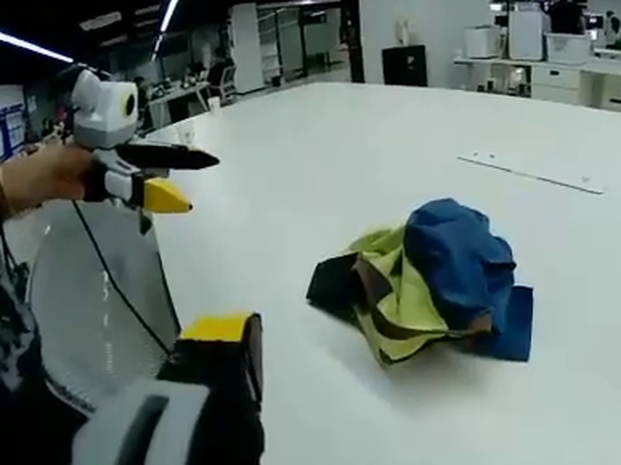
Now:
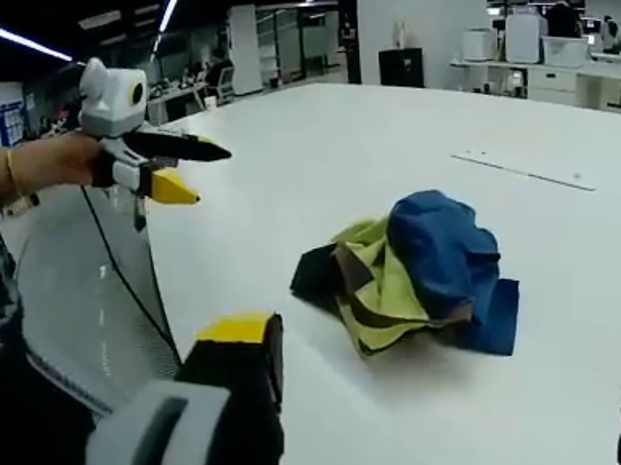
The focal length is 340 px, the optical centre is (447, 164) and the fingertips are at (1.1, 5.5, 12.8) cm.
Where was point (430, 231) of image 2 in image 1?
[447, 242]
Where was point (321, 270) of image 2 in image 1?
[340, 281]
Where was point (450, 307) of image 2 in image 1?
[468, 317]
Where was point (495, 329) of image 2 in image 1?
[512, 337]
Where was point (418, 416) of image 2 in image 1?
[436, 423]
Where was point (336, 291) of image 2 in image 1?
[354, 300]
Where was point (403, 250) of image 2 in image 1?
[421, 261]
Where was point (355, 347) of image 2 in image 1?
[375, 356]
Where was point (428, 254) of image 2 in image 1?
[446, 265]
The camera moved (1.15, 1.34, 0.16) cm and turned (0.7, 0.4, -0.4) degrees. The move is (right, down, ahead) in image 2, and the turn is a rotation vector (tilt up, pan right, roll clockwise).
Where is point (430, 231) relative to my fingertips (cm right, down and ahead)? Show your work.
Match in image 1: (447, 242)
Lens distortion: small
With the camera's turn undone = (447, 242) rotated by (-0.7, -0.4, 0.4) degrees = (444, 246)
Disparity in y = 246 - 231 = 15 px
Pixels from centre = 246 - 164 = 82 px
Depth = (focal length * move down - pixels from centre * move ahead) / disparity = (340 * 1.34 - 82 * 0.16) / 15 = (455.6 - 13.12) / 15 = 442.48 / 15 = 29.5 cm
Right of the camera = (x - centre x) * depth / focal length = (430 - 447) * 29.5 / 340 = -1.5 cm
Down from the camera = (y - centre y) * depth / focal length = (231 - 164) * 29.5 / 340 = 5.8 cm
From the fingertips = (right, down, depth) - fingertips = (-1.5, 5.8, 29.5) - (1.1, 5.5, 12.8) = (-2.6, 0.3, 16.7) cm
If I closed now, would that point be between the fingertips? no
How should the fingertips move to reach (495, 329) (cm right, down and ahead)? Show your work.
Match in image 1: (512, 337)
Lens distortion: too large to triangulate
Depth by eye ≈ 25.8 cm
Right of the camera ≈ 4.0 cm
Down from the camera ≈ 13.8 cm
From the fingertips = (right, down, depth) - fingertips = (4.0, 13.8, 25.8) - (1.1, 5.5, 12.8) = (2.9, 8.3, 13.0) cm
If I closed now, would that point be between the fingertips? no
